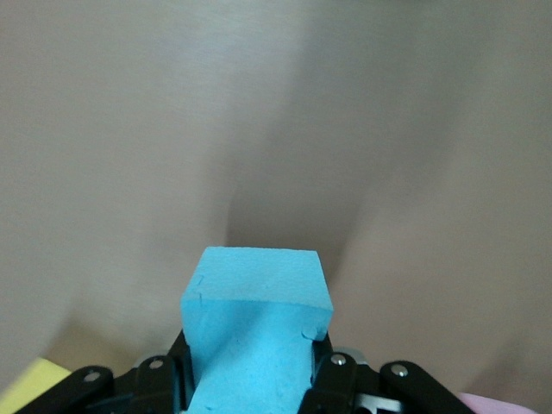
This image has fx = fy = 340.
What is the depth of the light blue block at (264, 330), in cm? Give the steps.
Actual size ≈ 5.4 cm
Edges: (184, 330), (326, 330)
Apparent size = 326 − 184 = 142 px
Distance from the camera = focal length × actual size ÷ apparent size = 340 × 5.4 ÷ 142 = 12.9 cm
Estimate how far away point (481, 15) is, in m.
0.198
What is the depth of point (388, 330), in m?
0.223
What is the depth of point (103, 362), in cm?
20.8
